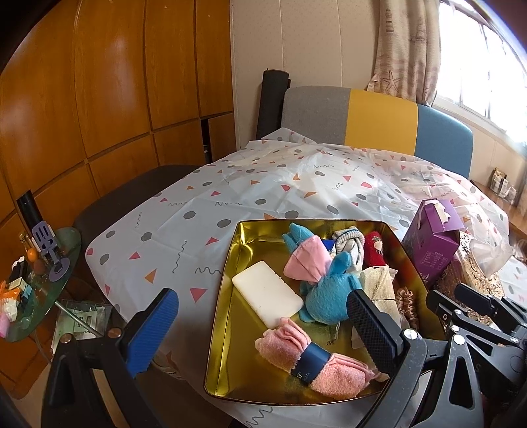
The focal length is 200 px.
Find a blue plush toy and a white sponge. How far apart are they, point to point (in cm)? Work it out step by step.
Blue plush toy: at (329, 290), depth ≈ 21.7 cm
White sponge: at (267, 293), depth ≈ 26.6 cm
Difference in the image plane ≈ 7.3 cm
Depth difference = 26.6 − 21.7 = 4.9 cm
Total distance = √(difference in the image plane² + depth difference²) = √(7.3² + 4.9²) = 8.8 cm
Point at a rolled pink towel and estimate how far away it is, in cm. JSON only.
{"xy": [296, 356], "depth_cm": 17.2}
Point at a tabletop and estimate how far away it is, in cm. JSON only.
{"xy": [231, 184], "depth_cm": 57.4}
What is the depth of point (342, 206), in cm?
45.9
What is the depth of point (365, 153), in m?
0.85
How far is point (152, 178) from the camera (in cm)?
74.1
